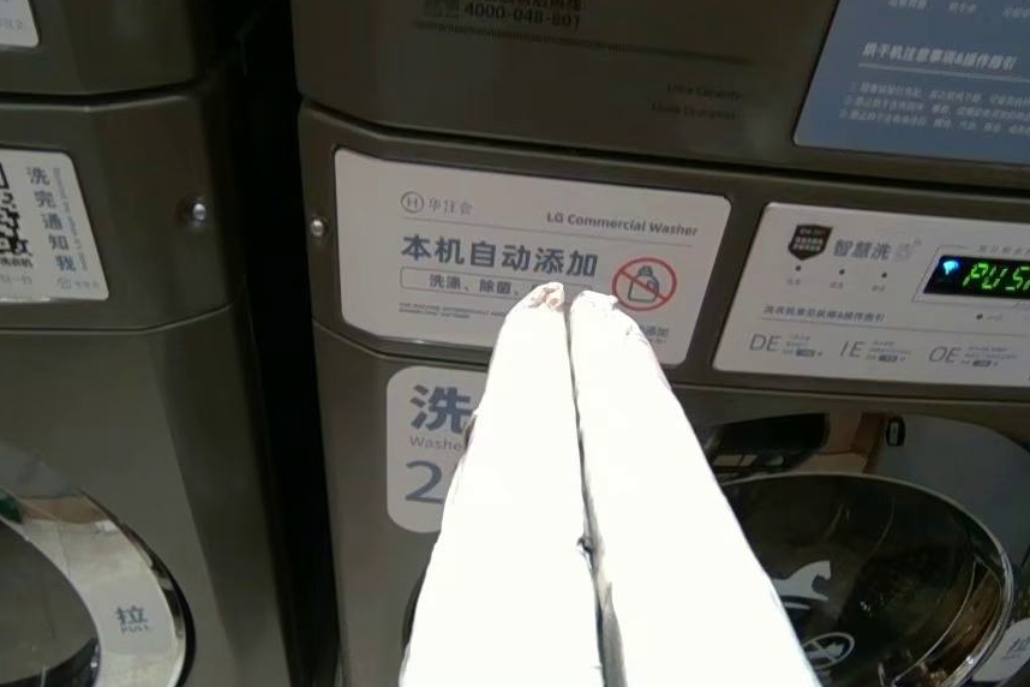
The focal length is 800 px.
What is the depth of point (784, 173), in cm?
36.9
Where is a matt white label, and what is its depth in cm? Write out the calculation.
Pixel: (459, 238)
Opposite edges: (338, 241), (706, 285)
Span in the image = sqrt((706 - 338)**2 + (285 - 241)**2) = 371 px
True span ~ 19.1 cm
Distance from the camera = focal length * true span / span in the image = 800 * 19.1 / 371 = 41.2 cm
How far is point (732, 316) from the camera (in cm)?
42.0
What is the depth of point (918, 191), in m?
0.37
